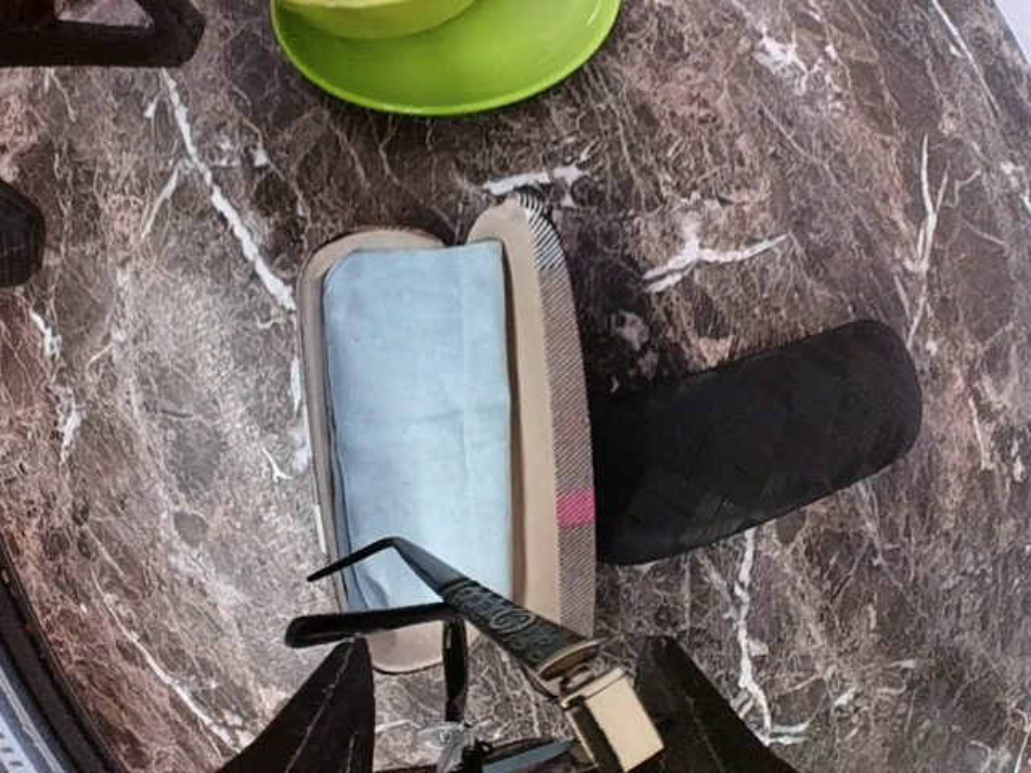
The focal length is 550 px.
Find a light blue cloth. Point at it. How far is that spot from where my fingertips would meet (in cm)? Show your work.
Where the fingertips would meet: pixel (502, 668), depth ≈ 9.4 cm
Light blue cloth: pixel (416, 342), depth ≈ 19.2 cm
Ahead = object depth - fingertip depth = 19.2 - 9.4 = 9.8 cm
Right of the fingertips ≈ -3.0 cm
Down from the fingertips ≈ -6.8 cm
Straight-line distance = √(ahead² + right² + down²) = √(9.8² + (-3.0)² + (-6.8)²) = 12.3 cm
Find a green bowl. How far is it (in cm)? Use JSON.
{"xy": [374, 28], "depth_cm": 17.2}
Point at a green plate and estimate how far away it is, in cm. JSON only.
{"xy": [506, 49], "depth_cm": 19.7}
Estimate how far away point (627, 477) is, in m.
0.176
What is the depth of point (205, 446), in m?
0.205
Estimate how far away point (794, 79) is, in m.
0.209
